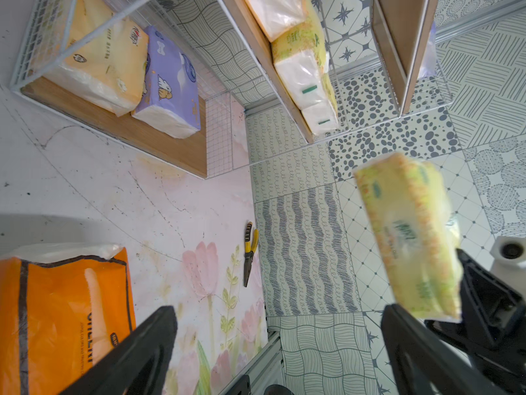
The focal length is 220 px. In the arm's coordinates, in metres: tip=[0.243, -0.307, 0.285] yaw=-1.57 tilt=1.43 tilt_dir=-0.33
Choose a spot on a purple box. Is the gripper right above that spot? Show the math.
Purple box: at (168, 109)
Spot straight below the gripper: (18, 353)
Gap right in the image ≈ -0.009 m, ignoring height (the point only appears right of the landing spot because of the viewpoint)
Gap up in the image ≈ 0.291 m
Image right, in the arm's axes = (cos(yaw), sin(yaw)) = (cos(-1.57), sin(-1.57)) = (0.001, -1.000)
Image up, in the arm's axes = (-sin(yaw), cos(yaw)) = (1.000, 0.001)
Move = gap right · image right + gap up · image up = -0.009 · (0.001, -1.000) + 0.291 · (1.000, 0.001) = (0.291, 0.009) m
Target = tip + move = (0.243, -0.307) + (0.291, 0.009) = (0.534, -0.298) m
Length of the move = √(0.291² + 0.009²) = 0.291 m
Lined up (within 0.02 m)? 0.291 ≥ 0.02, so no
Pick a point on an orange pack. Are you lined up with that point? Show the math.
Orange pack: at (54, 313)
Spot straight below the gripper: (18, 353)
Gap right in the image ≈ 0.003 m
Gap up in the image ≈ 0.024 m
Image right, in the arm's axes = (cos(yaw), sin(yaw)) = (cos(-1.57), sin(-1.57)) = (0.001, -1.000)
Image up, in the arm's axes = (-sin(yaw), cos(yaw)) = (1.000, 0.001)
Move = gap right · image right + gap up · image up = 0.003 · (0.001, -1.000) + 0.024 · (1.000, 0.001) = (0.024, -0.003) m
Target = tip + move = (0.243, -0.307) + (0.024, -0.003) = (0.267, -0.310) m
Length of the move = √(0.024² + (-0.003)²) = 0.024 m
Lined up (within 0.02 m)? 0.024 ≥ 0.02, so no
